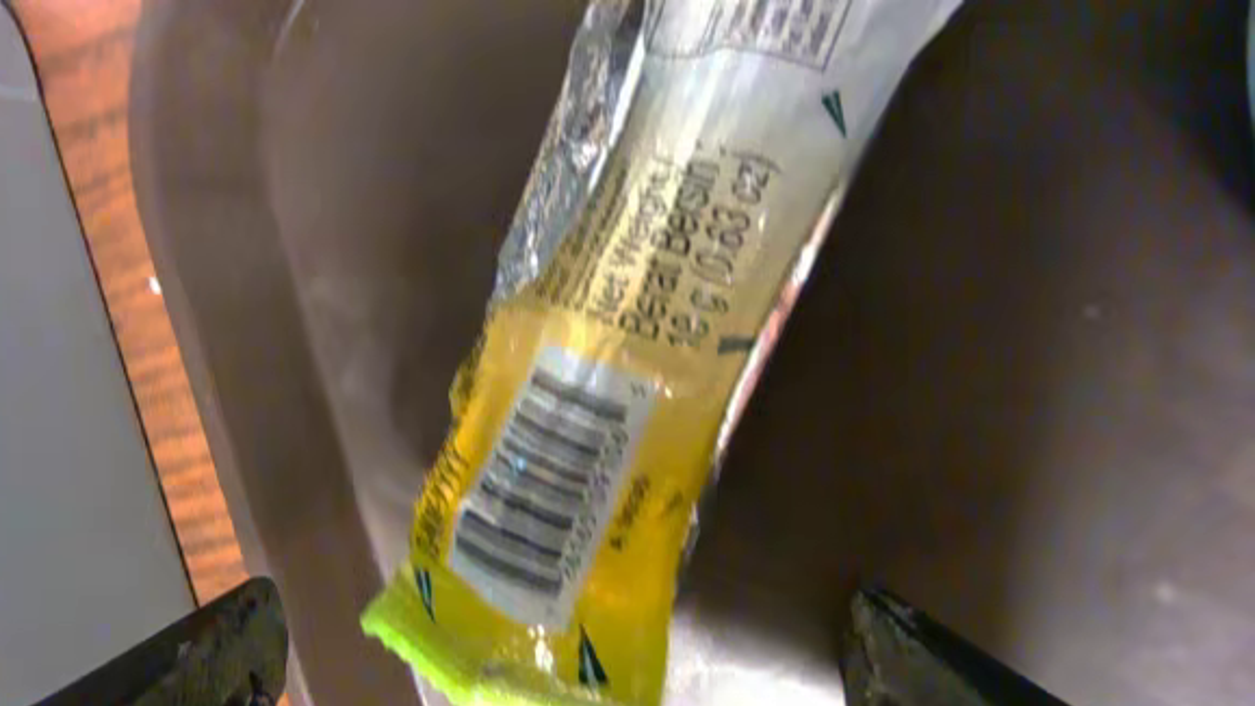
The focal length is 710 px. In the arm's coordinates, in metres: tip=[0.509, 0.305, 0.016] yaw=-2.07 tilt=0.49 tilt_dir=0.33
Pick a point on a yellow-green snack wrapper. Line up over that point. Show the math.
Yellow-green snack wrapper: at (727, 94)
Spot straight below the gripper: (553, 644)
Offset right in the image ≈ 0.022 m
Offset up in the image ≈ 0.068 m
Image right, in the arm's axes = (cos(yaw), sin(yaw)) = (cos(-2.07), sin(-2.07)) = (-0.479, -0.878)
Image up, in the arm's axes = (-sin(yaw), cos(yaw)) = (0.878, -0.479)
Move = offset right × image right + offset up × image up = 0.022 × (-0.479, -0.878) + 0.068 × (0.878, -0.479) = (0.049, -0.052) m
Goal = tip + move = (0.509, 0.305) + (0.049, -0.052) = (0.558, 0.253) m
Length of the move = √(0.049² + (-0.052)²) = 0.071 m
Lined up before moving (within 0.02 m)? 0.071 ≥ 0.02, so no
